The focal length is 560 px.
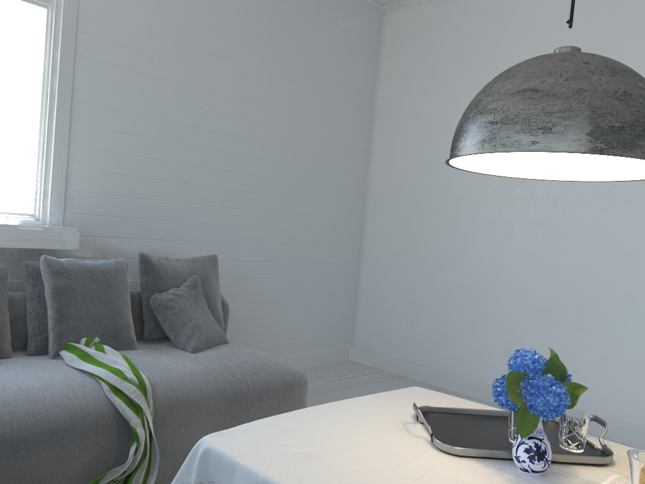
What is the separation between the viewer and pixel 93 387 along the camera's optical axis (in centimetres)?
269

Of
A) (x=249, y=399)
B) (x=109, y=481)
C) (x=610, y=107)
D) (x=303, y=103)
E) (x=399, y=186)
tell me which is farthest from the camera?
(x=399, y=186)

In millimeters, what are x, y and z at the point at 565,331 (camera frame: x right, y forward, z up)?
(1911, 4394, -622)

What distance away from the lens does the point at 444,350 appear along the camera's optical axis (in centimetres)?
514

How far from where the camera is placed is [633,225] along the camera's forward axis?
4079 millimetres

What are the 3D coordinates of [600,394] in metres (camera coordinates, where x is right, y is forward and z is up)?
(2.09, 4.20, -1.07)

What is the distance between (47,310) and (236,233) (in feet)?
6.11

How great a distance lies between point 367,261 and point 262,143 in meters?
1.73

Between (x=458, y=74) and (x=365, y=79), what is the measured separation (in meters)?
1.00

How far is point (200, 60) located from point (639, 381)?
4035 millimetres

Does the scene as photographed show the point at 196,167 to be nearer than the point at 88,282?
No

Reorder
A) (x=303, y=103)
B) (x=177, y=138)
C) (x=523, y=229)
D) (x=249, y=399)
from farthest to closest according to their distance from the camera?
(x=303, y=103) → (x=523, y=229) → (x=177, y=138) → (x=249, y=399)

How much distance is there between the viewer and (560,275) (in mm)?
4431

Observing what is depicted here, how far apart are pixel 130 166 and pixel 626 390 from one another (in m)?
3.94

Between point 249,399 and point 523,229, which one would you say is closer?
point 249,399

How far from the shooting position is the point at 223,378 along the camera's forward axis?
3.15m

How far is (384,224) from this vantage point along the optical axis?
5661 mm

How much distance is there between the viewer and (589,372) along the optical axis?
4.26 metres

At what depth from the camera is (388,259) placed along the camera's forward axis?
5612 mm

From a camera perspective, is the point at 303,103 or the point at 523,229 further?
the point at 303,103

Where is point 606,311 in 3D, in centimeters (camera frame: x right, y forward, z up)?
(213, 419, -45)

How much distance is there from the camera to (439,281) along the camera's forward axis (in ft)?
17.0

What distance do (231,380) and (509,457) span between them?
5.99 feet
